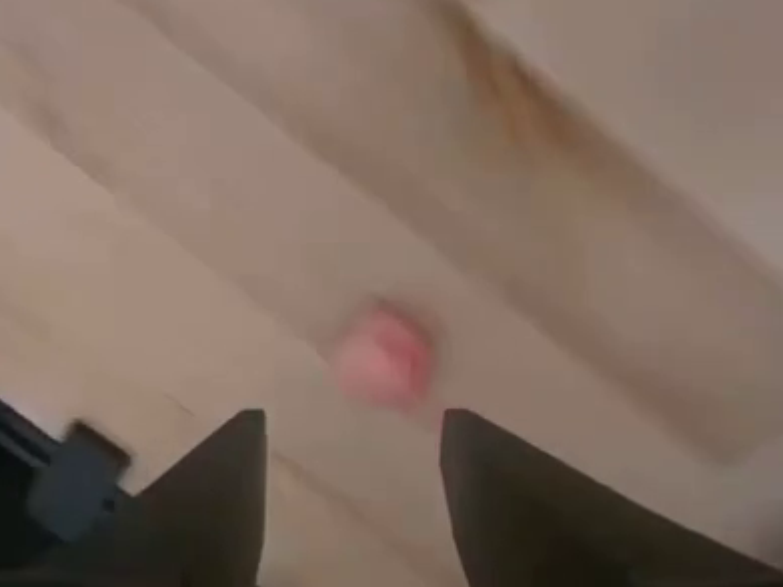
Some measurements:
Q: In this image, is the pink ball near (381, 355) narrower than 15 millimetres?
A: no
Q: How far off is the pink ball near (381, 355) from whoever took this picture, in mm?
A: ~195 millimetres
